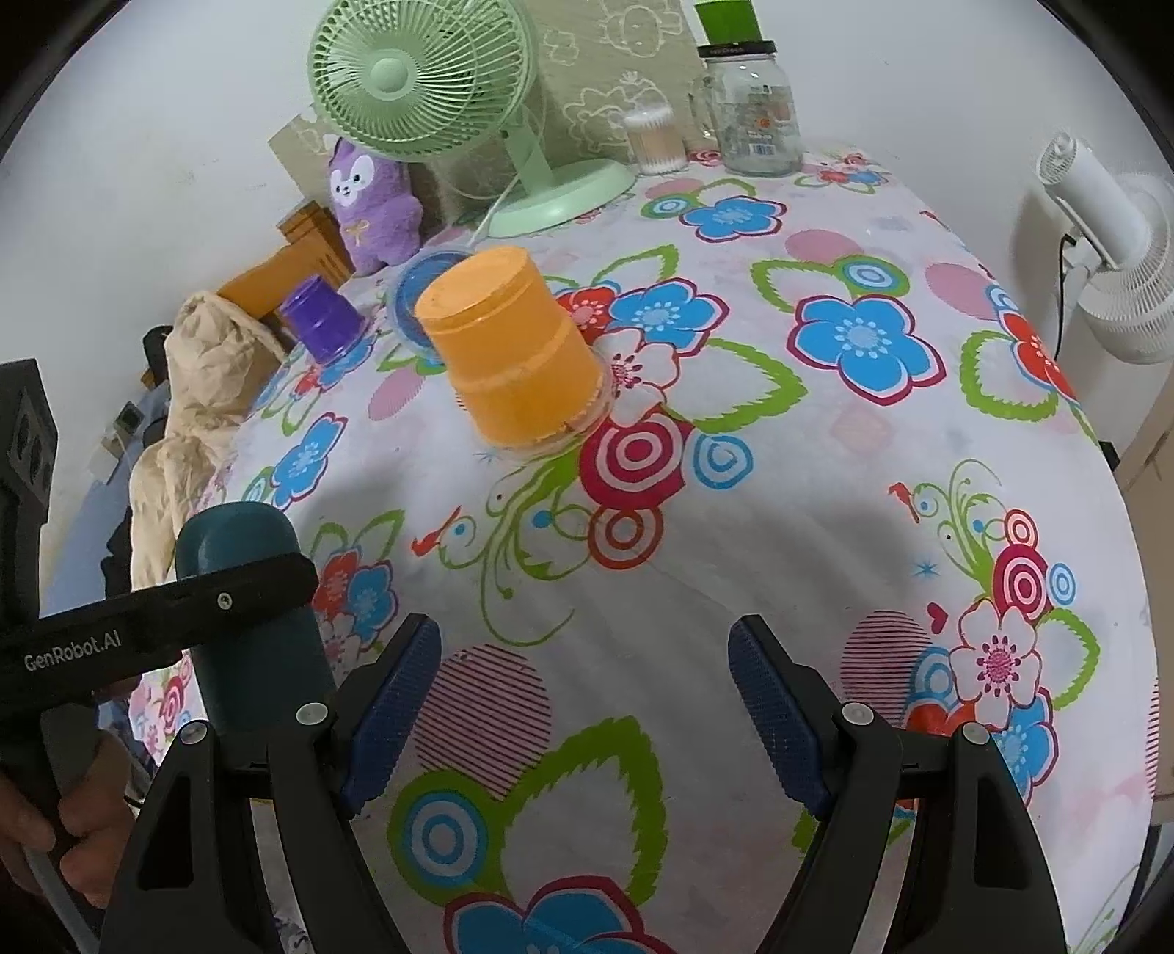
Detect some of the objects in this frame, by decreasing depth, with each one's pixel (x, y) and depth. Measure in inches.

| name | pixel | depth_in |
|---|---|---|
| wooden chair | [315, 245] | 20.5 |
| purple plush toy | [378, 214] | 17.2 |
| cotton swab container | [656, 141] | 14.0 |
| purple plastic cup | [328, 325] | 14.0 |
| blue round lid | [417, 275] | 9.7 |
| orange plastic cup | [527, 379] | 7.0 |

